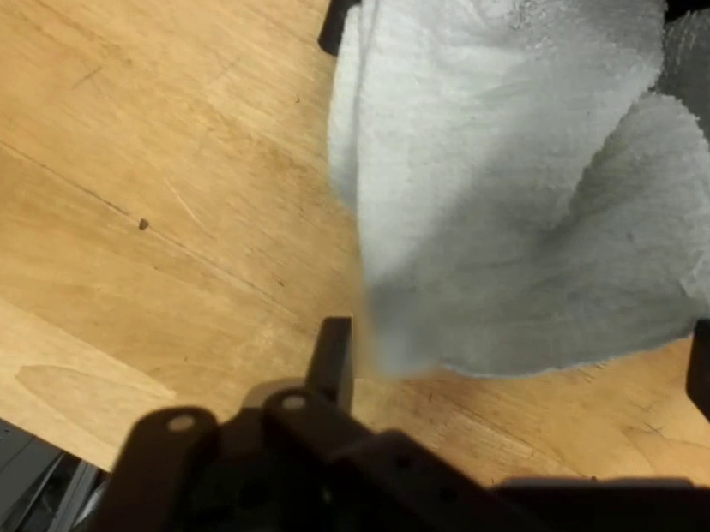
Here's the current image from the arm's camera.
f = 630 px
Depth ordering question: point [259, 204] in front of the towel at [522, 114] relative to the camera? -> no
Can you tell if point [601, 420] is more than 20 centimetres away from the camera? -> yes
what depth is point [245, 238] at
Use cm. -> Point [245, 238] is at a depth of 34 centimetres.
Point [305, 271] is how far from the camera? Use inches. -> From the viewpoint of this photo, point [305, 271] is 13 inches away.
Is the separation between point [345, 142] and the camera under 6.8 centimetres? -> no
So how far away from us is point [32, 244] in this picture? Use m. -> The z-distance from the camera to point [32, 244] is 0.35 metres.
